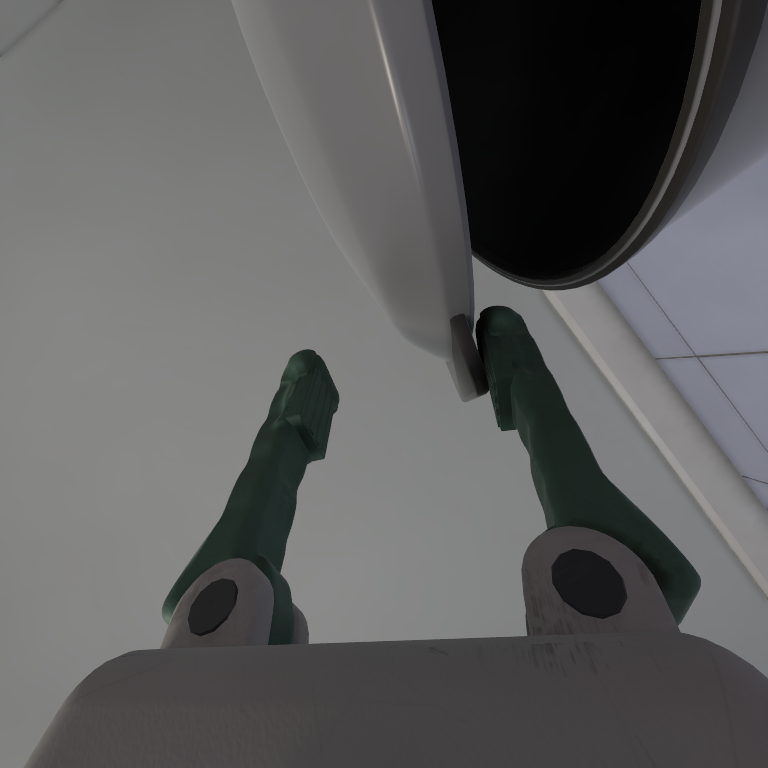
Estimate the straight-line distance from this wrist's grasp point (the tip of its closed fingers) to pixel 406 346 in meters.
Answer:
0.619

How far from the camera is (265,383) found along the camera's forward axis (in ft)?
2.536

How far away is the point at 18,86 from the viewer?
0.794m

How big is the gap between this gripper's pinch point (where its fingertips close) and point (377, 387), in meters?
0.620

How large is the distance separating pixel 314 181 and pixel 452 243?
5.9 centimetres

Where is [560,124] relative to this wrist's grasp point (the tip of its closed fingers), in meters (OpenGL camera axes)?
(0.133, 0.197, -0.127)

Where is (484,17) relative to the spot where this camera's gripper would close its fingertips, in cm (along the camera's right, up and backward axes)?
(6.6, 25.9, -10.7)

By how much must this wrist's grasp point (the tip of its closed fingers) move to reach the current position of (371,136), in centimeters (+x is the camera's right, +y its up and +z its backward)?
(-1.0, 4.3, 6.5)

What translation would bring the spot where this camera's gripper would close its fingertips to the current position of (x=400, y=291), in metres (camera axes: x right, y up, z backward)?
(-0.002, 0.021, 0.029)

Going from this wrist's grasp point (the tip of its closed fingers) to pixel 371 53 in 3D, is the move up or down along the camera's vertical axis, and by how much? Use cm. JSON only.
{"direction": "up", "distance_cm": 5.0}

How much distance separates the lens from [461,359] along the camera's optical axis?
0.372ft

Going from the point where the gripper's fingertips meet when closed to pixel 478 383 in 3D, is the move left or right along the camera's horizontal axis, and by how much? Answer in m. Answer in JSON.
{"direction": "right", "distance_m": 0.023}

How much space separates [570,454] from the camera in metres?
0.069

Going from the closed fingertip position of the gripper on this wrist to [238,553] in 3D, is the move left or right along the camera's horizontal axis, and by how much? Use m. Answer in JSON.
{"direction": "left", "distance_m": 0.039}

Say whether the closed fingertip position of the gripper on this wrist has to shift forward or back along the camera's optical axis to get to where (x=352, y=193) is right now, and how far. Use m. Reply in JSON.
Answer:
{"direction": "back", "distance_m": 0.051}

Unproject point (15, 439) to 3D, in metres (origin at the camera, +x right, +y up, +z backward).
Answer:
(-0.914, -0.138, -0.821)

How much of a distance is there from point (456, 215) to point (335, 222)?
0.182ft

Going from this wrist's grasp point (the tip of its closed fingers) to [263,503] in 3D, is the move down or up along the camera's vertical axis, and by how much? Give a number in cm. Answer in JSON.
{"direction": "down", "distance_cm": 3.9}

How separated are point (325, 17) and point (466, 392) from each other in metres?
0.111

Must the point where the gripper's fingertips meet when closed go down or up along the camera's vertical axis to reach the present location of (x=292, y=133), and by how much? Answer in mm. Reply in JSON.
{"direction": "up", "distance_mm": 70}
